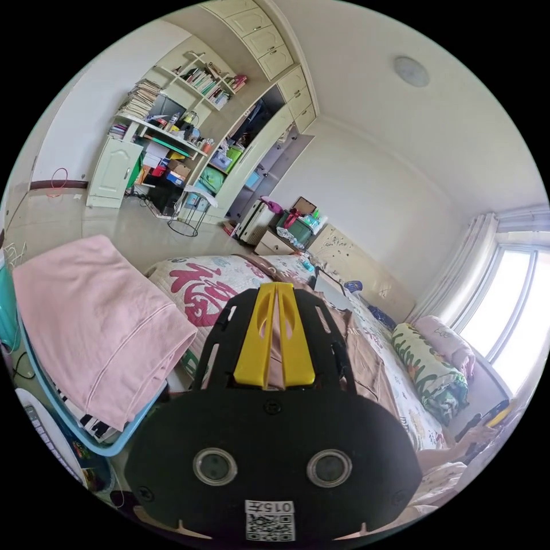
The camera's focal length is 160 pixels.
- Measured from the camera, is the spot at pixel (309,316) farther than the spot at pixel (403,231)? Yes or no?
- no
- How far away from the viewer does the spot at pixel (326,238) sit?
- 2.65m
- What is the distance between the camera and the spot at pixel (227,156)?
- 1.88m
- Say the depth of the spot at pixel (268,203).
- 2.43m
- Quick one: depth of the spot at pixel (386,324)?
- 2.07m
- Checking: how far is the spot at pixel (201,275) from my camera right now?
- 0.46m
